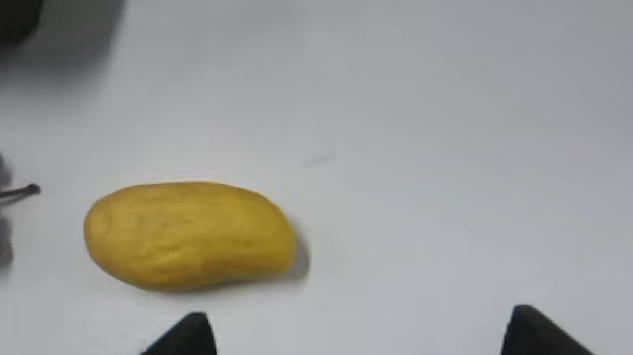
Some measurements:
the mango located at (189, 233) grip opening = 0.067 m
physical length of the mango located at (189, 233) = 0.121 m
